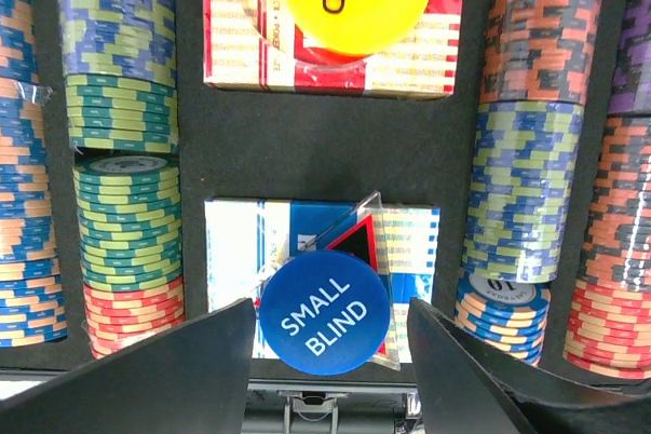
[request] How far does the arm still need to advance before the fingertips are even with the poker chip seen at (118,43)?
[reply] 65 millimeters
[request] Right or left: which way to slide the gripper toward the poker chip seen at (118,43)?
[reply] left
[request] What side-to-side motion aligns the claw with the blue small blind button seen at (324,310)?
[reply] left by 2 millimeters
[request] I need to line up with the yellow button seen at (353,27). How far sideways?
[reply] right by 8 millimeters
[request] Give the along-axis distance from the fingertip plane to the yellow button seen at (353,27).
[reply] 62 millimeters
